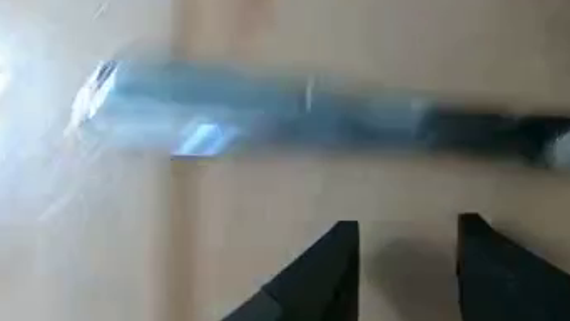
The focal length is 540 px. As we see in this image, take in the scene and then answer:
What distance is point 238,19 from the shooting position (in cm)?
11.9

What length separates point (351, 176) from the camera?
0.10 metres

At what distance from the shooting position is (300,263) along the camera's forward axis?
83 millimetres

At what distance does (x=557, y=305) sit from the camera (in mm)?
66

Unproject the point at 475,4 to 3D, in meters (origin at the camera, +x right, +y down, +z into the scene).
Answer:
(0.037, -0.031, 0.101)

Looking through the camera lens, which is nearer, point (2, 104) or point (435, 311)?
point (435, 311)

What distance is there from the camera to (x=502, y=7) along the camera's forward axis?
0.325 feet

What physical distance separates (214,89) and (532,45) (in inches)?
2.55

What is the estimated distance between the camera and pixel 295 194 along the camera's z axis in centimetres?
10.8

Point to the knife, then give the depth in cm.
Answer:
(375, 131), 10.5 cm

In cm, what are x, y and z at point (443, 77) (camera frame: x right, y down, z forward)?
(3.1, -1.6, 10.2)

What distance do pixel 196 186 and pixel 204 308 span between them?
25mm

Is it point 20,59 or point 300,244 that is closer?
point 300,244

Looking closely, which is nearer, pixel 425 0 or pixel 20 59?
pixel 425 0

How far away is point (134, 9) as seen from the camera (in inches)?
5.06

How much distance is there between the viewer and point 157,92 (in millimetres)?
121

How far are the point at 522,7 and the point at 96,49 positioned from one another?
0.09 meters

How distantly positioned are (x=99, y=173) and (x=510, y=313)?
0.09m
